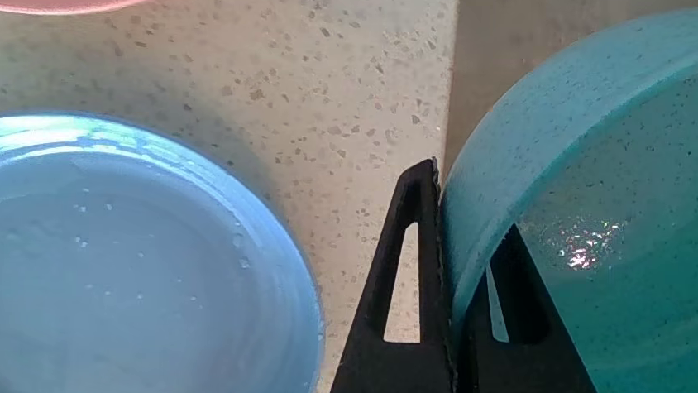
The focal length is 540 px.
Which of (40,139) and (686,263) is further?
(40,139)

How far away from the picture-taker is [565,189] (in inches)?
5.58

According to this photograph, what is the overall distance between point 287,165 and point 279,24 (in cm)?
6.2

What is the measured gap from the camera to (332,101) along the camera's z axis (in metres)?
0.244

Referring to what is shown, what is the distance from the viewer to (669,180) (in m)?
0.136

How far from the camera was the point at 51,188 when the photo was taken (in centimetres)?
23.8

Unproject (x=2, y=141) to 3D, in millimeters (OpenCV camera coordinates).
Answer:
(-136, -22, 220)

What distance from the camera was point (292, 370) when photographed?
0.834 feet

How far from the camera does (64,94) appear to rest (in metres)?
0.229

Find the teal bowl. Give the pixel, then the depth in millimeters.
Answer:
(685, 248), 143 millimeters

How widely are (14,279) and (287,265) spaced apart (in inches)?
4.87

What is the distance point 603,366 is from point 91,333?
231 mm

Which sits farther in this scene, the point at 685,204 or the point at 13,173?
the point at 13,173

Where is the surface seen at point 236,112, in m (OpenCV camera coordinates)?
(-0.049, -0.037, 0.241)

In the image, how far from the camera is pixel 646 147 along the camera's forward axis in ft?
0.433

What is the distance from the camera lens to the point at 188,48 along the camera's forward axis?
230 millimetres

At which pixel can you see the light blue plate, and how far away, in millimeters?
(73, 289), 258 millimeters

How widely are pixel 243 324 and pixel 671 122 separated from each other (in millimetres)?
210
